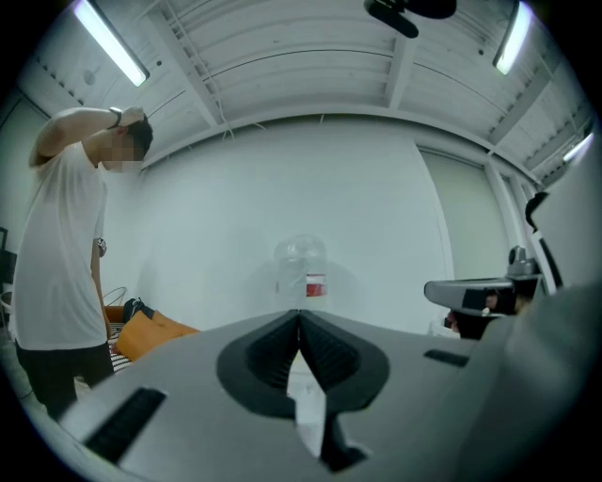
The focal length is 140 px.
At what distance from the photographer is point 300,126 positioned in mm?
1271

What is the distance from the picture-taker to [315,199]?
3.336 ft

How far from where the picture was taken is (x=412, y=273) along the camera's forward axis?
2.592ft

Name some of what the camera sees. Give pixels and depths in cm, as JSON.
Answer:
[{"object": "bottle", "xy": [303, 268], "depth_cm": 61.2}]

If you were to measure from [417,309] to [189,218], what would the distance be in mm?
1973

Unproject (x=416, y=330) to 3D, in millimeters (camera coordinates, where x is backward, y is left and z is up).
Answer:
(-681, -753, -576)

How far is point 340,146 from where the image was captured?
113.4 centimetres

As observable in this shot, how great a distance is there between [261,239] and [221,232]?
1.198 ft

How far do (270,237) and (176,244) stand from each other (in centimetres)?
96.6

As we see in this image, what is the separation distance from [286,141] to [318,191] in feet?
2.291

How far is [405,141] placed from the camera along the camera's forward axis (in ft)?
3.557

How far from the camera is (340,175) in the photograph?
1047 millimetres

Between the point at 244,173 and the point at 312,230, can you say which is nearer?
the point at 312,230

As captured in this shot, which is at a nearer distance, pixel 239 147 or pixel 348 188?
pixel 348 188

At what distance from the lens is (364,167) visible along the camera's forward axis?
1044mm

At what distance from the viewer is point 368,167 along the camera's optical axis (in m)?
1.041

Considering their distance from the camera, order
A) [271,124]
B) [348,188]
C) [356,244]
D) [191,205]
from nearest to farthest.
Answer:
[356,244] → [348,188] → [191,205] → [271,124]

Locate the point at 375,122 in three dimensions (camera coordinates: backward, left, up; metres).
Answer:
(-1.185, -0.834, 1.325)
